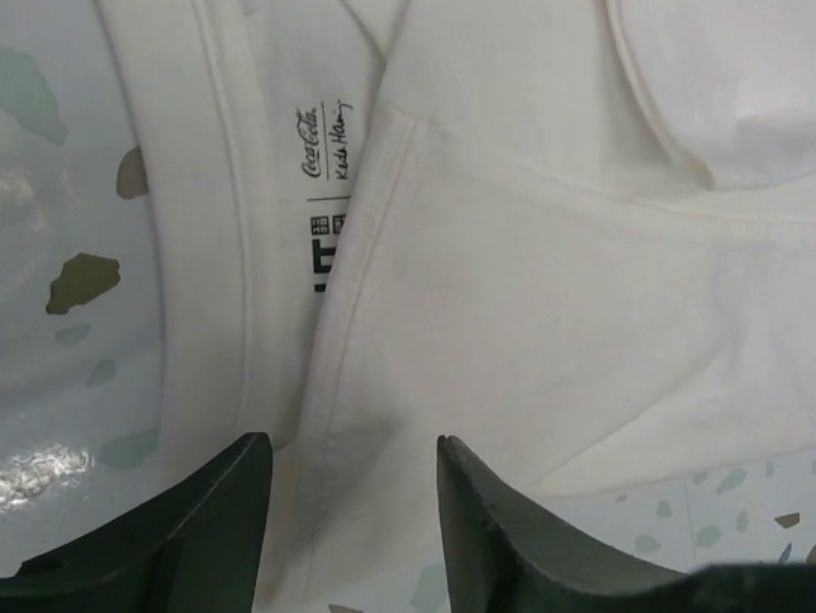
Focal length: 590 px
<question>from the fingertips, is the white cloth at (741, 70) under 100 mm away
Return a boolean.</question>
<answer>false</answer>
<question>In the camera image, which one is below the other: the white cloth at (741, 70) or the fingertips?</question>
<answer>the fingertips</answer>
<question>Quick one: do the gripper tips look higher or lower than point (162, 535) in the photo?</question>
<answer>higher</answer>
